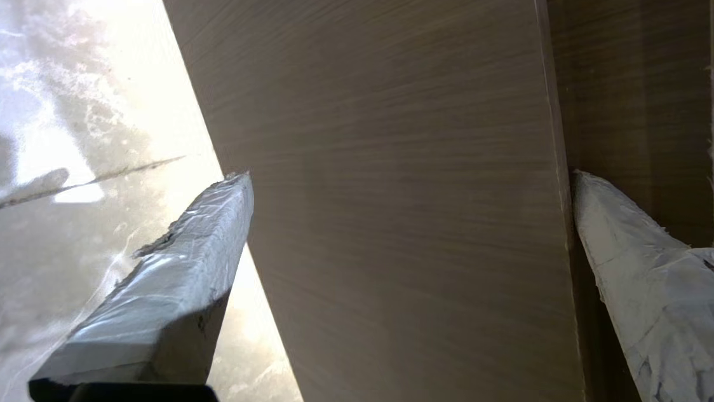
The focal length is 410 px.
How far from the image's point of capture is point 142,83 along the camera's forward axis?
470 millimetres

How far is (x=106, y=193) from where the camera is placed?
45.0cm

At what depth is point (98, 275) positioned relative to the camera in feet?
1.465

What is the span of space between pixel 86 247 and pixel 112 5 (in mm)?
257

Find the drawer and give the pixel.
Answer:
(388, 206)

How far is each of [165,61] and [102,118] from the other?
95mm

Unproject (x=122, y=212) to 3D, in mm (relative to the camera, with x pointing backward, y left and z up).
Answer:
(-460, 255, -12)

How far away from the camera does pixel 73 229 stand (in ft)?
1.424

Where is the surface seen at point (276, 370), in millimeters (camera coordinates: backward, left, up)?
(-569, 111, -235)

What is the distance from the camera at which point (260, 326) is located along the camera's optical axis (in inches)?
21.76

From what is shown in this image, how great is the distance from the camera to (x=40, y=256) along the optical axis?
0.418 meters

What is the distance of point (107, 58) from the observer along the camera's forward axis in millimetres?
450

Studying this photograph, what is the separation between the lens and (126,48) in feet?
1.510

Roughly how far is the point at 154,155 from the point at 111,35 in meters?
0.131

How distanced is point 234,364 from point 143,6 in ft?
1.436
